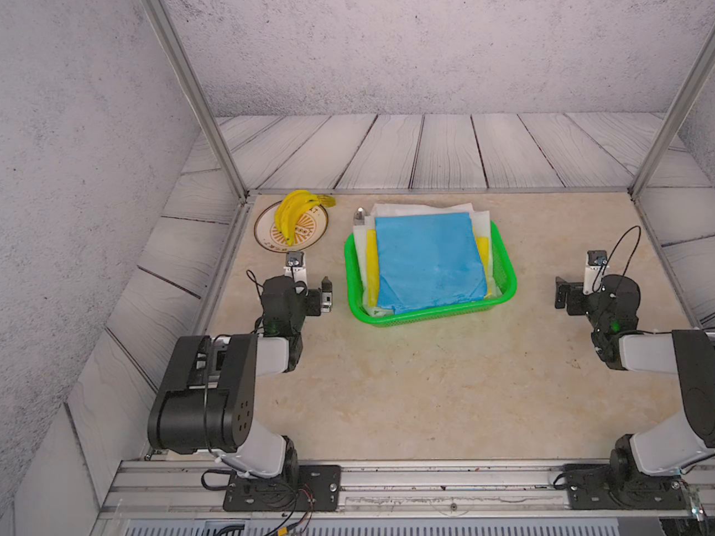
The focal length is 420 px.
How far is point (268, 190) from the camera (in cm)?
127.5
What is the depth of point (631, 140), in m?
1.151
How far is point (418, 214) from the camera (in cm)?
101.7
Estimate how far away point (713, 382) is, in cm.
47.1
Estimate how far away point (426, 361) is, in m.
0.900
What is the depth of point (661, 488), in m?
0.680
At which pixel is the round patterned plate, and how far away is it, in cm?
(311, 227), 114.6 cm
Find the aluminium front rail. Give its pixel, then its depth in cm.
(532, 497), 74.2 cm
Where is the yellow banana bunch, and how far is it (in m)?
(293, 203), 1.124 m
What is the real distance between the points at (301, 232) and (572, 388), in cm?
76.0
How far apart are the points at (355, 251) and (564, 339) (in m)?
0.516
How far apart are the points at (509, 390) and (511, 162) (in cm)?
62.4
